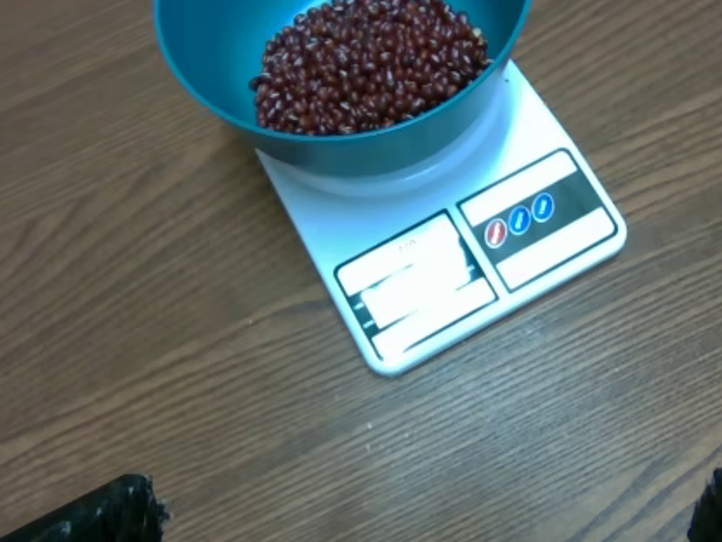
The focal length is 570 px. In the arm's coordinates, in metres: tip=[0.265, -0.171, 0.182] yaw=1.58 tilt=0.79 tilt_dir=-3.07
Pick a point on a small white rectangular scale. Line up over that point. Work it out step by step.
Small white rectangular scale: at (445, 238)
Where the gripper would land: (455, 504)
Offset right in the image: about -0.004 m
Offset up in the image: about 0.130 m
Image right, in the arm's axes = (cos(yaw), sin(yaw)) = (cos(1.58), sin(1.58)) = (-0.009, 1.000)
Image up, in the arm's axes = (-sin(yaw), cos(yaw)) = (-1.000, -0.009)
Move = offset right * image right + offset up * image up = -0.004 * (-0.009, 1.000) + 0.130 * (-1.000, -0.009) = (-0.130, -0.005) m
Goal = tip + move = (0.265, -0.171) + (-0.130, -0.005) = (0.135, -0.176) m
Length of the move = sqrt((-0.130)^2 + (-0.005)^2) = 0.130 m
Already lined up (within 0.02 m)? 0.130 >= 0.02, so no
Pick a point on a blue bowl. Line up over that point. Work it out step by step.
Blue bowl: at (217, 28)
Where the gripper would land: (455, 504)
Offset right in the image: about -0.117 m
Offset up in the image: about 0.224 m
Image right, in the arm's axes = (cos(yaw), sin(yaw)) = (cos(1.58), sin(1.58)) = (-0.009, 1.000)
Image up, in the arm's axes = (-sin(yaw), cos(yaw)) = (-1.000, -0.009)
Move = offset right * image right + offset up * image up = -0.117 * (-0.009, 1.000) + 0.224 * (-1.000, -0.009) = (-0.223, -0.119) m
Goal = tip + move = (0.265, -0.171) + (-0.223, -0.119) = (0.042, -0.290) m
Length of the move = sqrt((-0.223)^2 + (-0.119)^2) = 0.253 m
Already lined up (within 0.02 m)? 0.253 >= 0.02, so no
